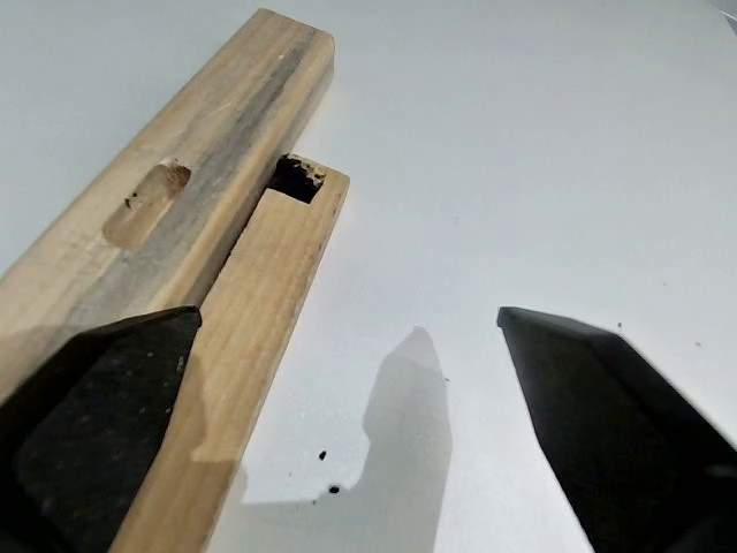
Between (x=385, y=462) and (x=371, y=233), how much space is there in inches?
3.31

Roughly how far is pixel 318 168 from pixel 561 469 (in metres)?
0.120

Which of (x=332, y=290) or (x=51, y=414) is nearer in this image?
(x=51, y=414)

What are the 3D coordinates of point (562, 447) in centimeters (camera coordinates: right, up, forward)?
(4.1, -3.1, 7.2)

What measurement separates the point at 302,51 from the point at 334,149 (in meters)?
0.043

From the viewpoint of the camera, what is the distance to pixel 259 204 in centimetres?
12.1

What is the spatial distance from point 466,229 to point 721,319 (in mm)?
124

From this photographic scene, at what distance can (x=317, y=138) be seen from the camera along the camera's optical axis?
0.158 metres

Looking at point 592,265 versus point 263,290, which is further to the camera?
point 592,265

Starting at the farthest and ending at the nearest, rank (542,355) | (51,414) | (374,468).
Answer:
(374,468) → (542,355) → (51,414)

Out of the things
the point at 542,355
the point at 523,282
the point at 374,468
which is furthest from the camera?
the point at 523,282

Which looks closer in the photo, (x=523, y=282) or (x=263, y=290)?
(x=263, y=290)

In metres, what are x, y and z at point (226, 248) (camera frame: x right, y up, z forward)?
(-0.045, 0.016, 0.115)

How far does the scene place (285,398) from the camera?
11.1cm

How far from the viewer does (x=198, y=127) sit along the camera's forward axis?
121mm

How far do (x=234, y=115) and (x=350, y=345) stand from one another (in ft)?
0.304

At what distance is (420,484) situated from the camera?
0.106 metres

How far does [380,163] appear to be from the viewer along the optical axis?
0.157 meters

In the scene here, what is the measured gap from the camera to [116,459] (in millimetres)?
66

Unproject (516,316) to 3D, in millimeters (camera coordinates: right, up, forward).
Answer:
(39, -5, 90)

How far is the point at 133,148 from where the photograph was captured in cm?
11.2

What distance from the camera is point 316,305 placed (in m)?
0.126

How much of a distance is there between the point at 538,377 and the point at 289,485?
73 mm
